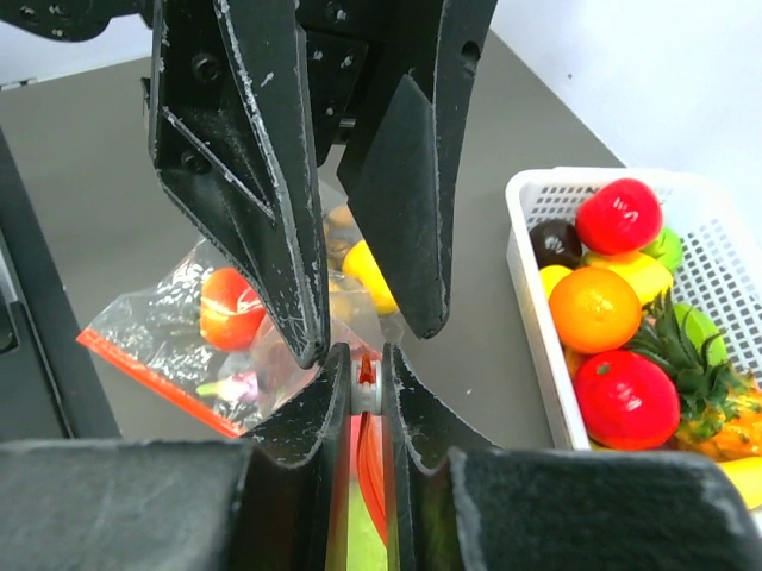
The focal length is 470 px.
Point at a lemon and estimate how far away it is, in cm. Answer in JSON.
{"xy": [361, 267], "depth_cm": 44.7}
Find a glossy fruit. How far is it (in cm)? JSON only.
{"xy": [593, 303], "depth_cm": 38.9}
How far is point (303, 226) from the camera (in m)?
0.11
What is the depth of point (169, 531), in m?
0.03
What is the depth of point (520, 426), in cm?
46.5
